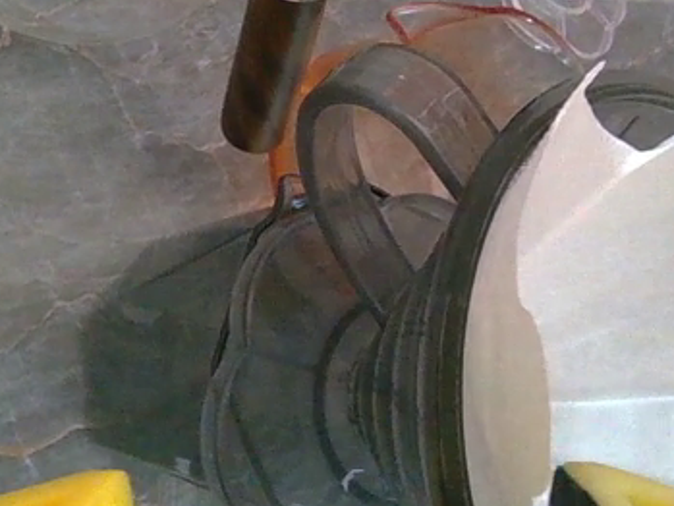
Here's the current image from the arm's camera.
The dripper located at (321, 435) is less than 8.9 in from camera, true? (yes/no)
yes
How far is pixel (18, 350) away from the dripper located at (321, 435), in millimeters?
Around 113 mm.
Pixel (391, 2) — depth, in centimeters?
About 32.8 cm from the camera.
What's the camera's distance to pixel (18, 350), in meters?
Somewhere near 0.226 m.
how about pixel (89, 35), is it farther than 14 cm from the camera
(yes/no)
yes
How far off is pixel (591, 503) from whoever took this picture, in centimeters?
I'd say 8.0 cm.
